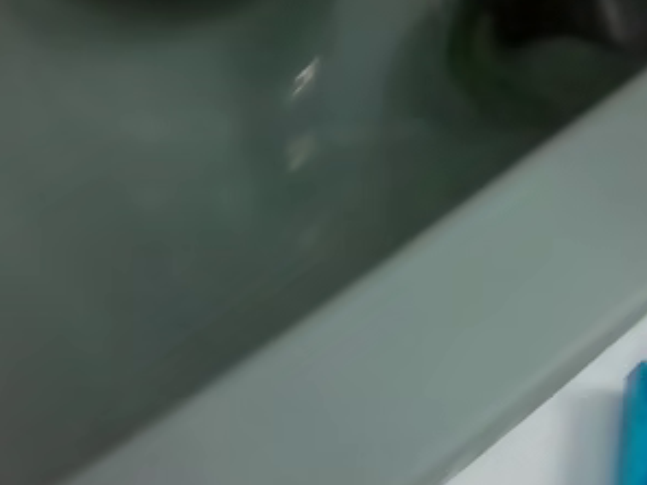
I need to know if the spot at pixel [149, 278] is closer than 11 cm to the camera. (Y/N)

N

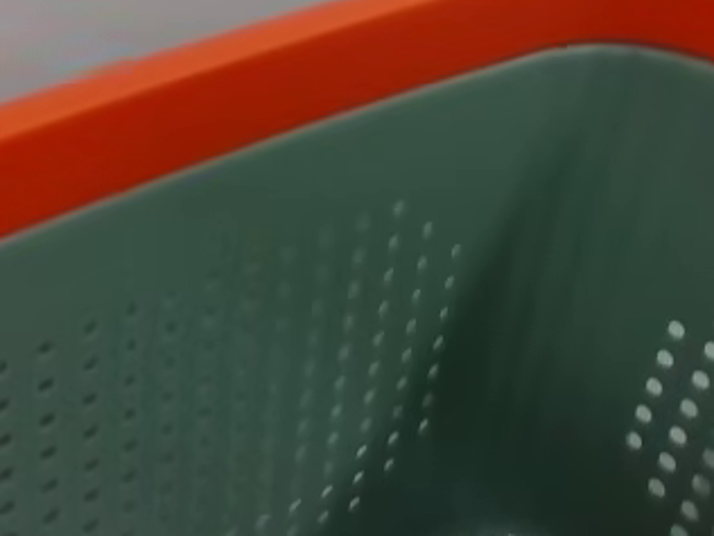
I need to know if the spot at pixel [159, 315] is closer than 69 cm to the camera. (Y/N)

Y

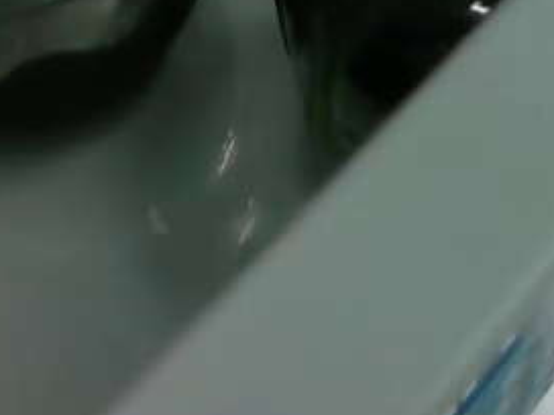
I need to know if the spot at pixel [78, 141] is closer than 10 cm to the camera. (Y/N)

N

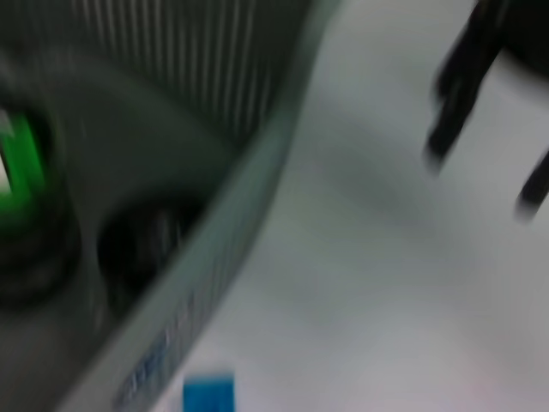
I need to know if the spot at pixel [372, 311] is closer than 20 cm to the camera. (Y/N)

N

